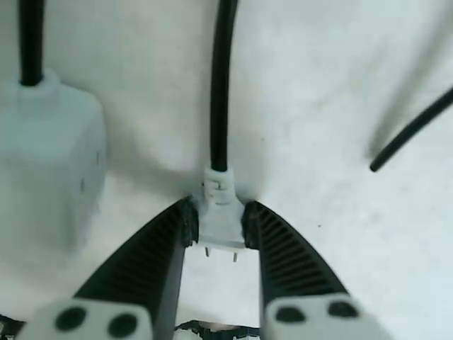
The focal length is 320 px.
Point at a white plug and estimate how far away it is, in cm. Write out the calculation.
Location: (221, 229)
Opposite edges: (197, 210), (244, 209)
Size in the image = √((244 − 197)² + (210 − 209)²) = 47 px
True size ≈ 1.8 cm
Depth = focal length × true size / size in the image = 320 × 1.8 / 47 = 12.3 cm
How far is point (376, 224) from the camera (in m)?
0.129
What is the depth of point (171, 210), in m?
0.117
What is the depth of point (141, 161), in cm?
11.2
